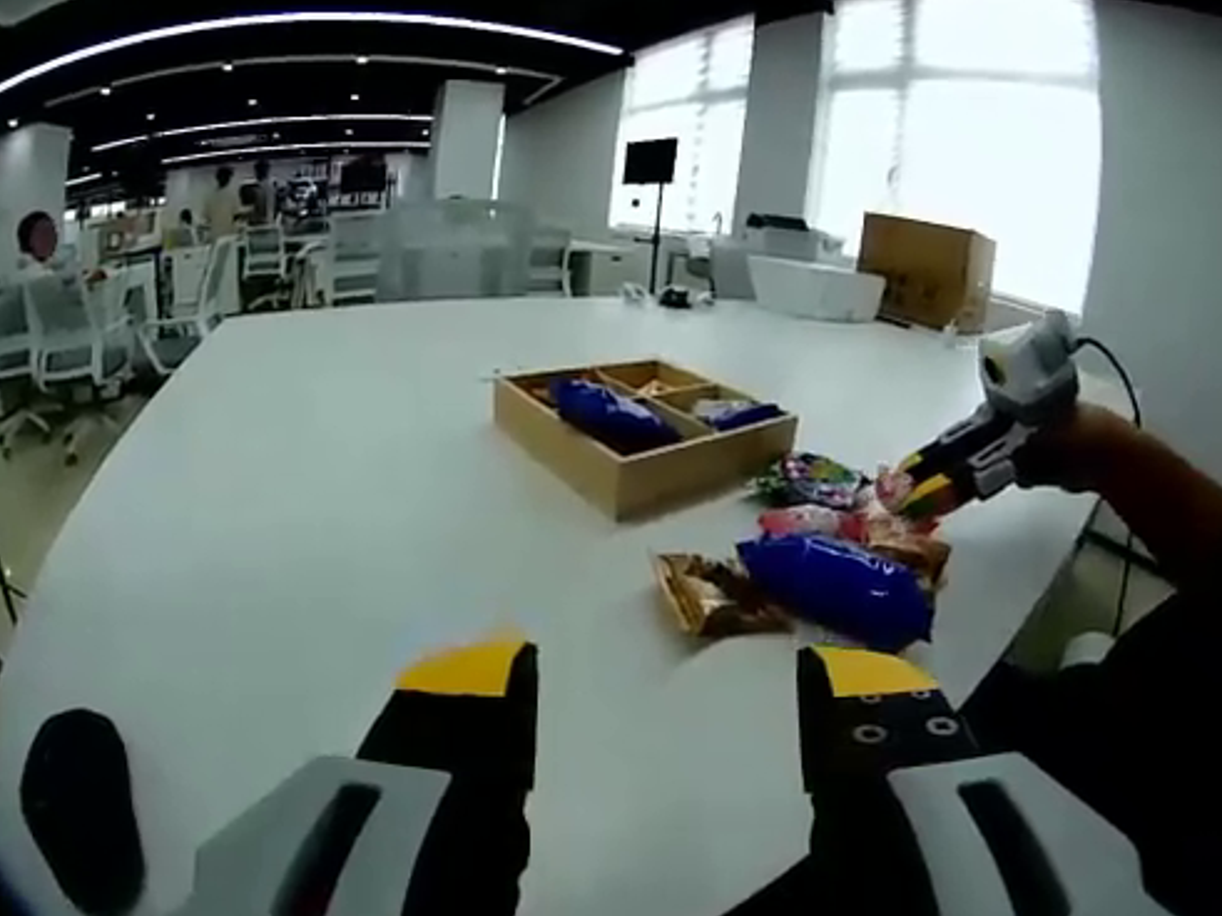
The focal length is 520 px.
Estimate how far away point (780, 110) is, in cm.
291.9
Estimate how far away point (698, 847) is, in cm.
13.9
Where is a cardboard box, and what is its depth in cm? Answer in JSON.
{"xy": [625, 486], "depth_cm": 34.8}
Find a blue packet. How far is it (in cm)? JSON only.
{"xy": [832, 583], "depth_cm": 25.6}
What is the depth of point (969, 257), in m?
1.531
